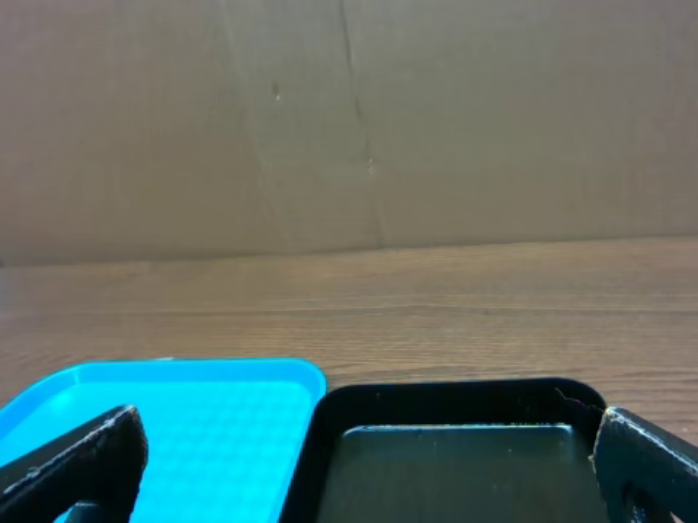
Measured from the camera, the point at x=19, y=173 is 78.5 cm away.
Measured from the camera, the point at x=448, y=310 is 48.7 cm away.
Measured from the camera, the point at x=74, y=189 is 76.5 cm away.
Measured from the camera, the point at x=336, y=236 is 67.1 cm away.
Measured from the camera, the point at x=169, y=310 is 60.0 cm away.
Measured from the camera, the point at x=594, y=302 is 45.0 cm away.
